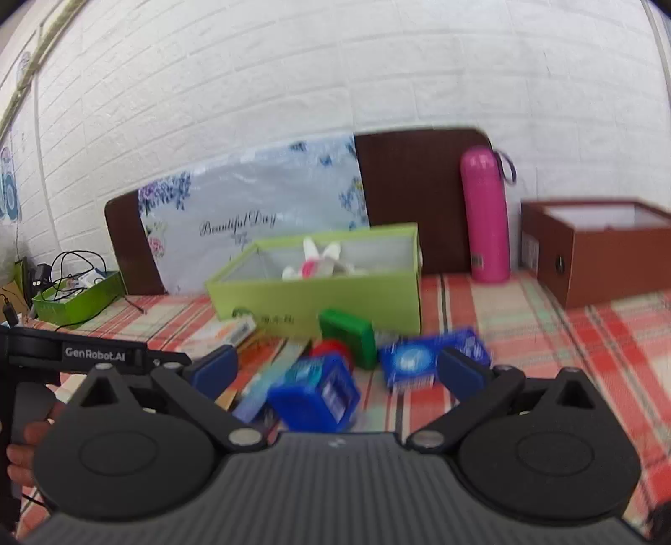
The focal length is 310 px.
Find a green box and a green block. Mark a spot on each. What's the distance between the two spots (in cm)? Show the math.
Green box: at (383, 296), depth ≈ 34.4 cm
Green block: at (341, 326), depth ≈ 32.0 cm
Offset in the image plane ≈ 5.5 cm
Depth offset = 34.4 − 32.0 = 2.4 cm
Total distance = √(offset in the image plane² + depth offset²) = √(5.5² + 2.4²) = 6.0 cm
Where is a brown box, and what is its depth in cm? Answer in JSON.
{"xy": [592, 252], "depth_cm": 28.3}
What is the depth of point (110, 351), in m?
0.132
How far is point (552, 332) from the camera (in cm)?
30.1
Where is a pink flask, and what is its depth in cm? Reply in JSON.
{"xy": [481, 165], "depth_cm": 38.7}
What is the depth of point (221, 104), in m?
0.497
